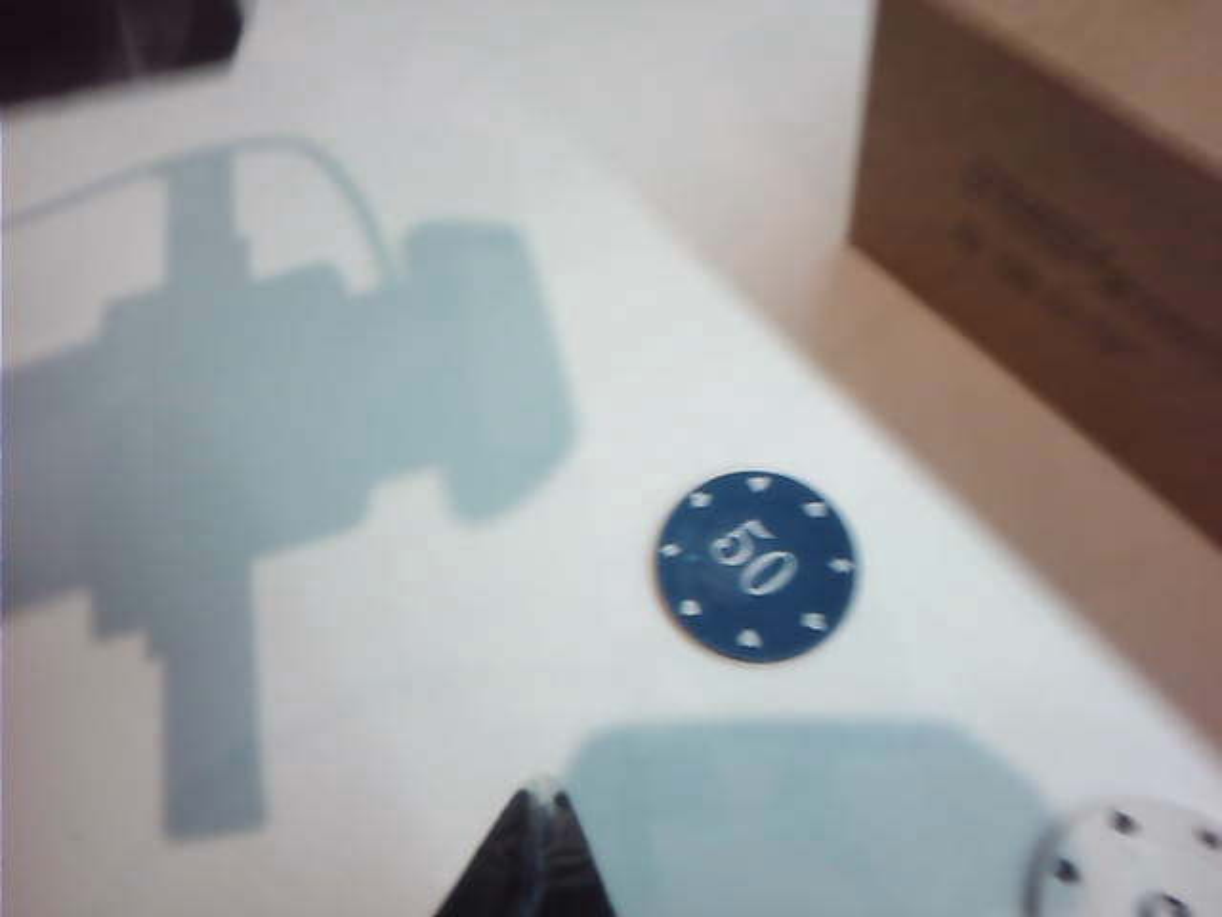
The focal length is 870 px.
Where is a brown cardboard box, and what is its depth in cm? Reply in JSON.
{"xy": [1041, 172], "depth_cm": 14.4}
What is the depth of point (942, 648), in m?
0.16
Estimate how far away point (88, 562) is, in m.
0.19
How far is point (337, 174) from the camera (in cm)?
24.1
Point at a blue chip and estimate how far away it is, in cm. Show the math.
Location: (757, 562)
Endpoints: (661, 534), (849, 597)
Span in the image = sqrt((849 - 661)**2 + (597 - 534)**2) = 198 px
Real span ~ 3.8 cm
Distance = focal length * real span / span in the image = 870 * 3.8 / 198 = 16.7 cm
